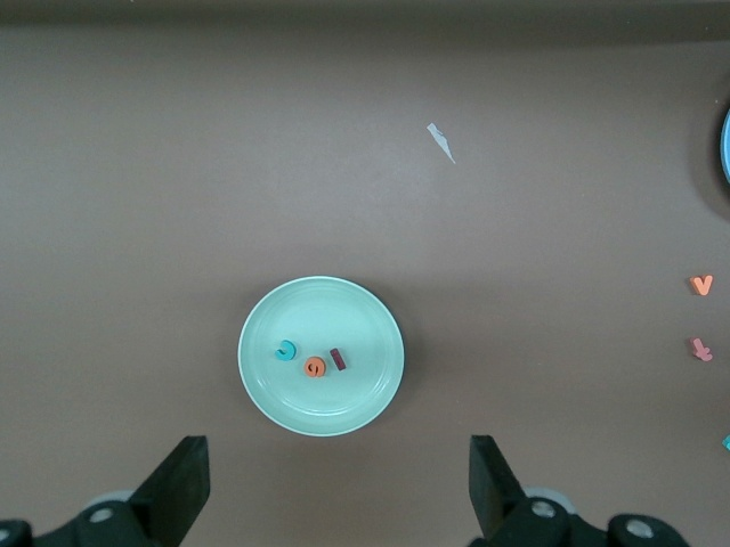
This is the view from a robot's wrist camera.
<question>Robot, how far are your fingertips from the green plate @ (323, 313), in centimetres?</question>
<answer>37.7</answer>
